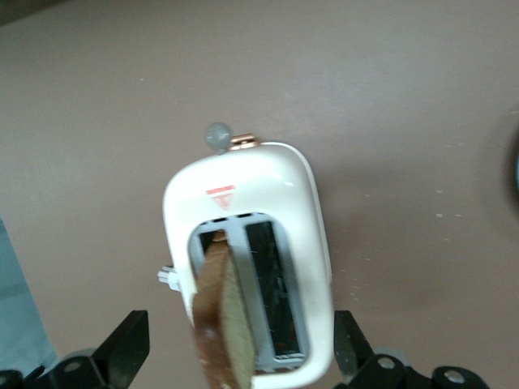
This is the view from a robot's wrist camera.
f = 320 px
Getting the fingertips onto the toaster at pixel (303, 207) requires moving 4 centimetres right, 5 centimetres up and 9 centimetres forward.
